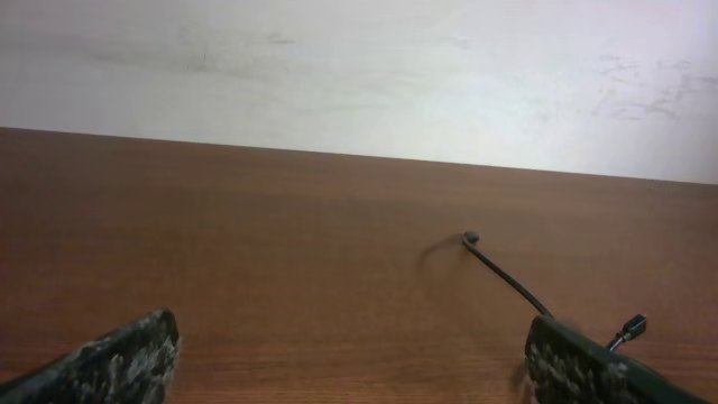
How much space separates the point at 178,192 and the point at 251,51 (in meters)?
0.229

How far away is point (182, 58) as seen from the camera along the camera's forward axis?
0.522 metres

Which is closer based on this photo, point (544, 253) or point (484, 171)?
point (544, 253)

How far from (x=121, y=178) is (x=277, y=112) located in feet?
0.773

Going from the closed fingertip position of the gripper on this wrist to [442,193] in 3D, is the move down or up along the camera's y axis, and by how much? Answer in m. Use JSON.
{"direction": "up", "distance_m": 0.048}

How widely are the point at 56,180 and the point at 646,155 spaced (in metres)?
0.946

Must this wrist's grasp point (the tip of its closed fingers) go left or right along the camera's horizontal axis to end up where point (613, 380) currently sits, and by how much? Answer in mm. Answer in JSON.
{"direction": "right", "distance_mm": 48}

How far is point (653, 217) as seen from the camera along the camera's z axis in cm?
56.5

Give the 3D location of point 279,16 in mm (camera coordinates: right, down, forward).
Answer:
(-113, -261, 507)

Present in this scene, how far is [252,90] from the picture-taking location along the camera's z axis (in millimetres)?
554

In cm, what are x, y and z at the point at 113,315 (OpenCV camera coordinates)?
(-19.8, 9.0, 28.9)

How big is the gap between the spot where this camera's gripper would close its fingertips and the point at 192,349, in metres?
0.230

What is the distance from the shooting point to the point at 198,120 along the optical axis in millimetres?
569

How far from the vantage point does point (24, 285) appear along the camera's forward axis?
30.3 cm

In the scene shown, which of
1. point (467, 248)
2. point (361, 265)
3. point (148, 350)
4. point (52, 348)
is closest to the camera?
point (148, 350)

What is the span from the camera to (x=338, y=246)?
404mm

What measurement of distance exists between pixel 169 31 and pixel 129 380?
21.83 inches

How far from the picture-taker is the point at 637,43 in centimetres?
57.3

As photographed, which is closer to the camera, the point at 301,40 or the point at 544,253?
the point at 544,253

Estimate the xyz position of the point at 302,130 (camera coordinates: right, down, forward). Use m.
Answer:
(-0.095, -0.117, 0.593)

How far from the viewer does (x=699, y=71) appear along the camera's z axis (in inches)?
23.79

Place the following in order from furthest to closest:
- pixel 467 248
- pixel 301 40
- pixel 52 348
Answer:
1. pixel 301 40
2. pixel 467 248
3. pixel 52 348

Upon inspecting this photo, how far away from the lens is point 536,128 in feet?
2.069

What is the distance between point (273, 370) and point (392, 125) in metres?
0.436

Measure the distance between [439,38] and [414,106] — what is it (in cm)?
10.5

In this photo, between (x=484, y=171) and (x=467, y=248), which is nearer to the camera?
(x=467, y=248)

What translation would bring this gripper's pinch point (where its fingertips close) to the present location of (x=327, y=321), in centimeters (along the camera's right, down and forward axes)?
(-2.8, 6.8, 21.7)
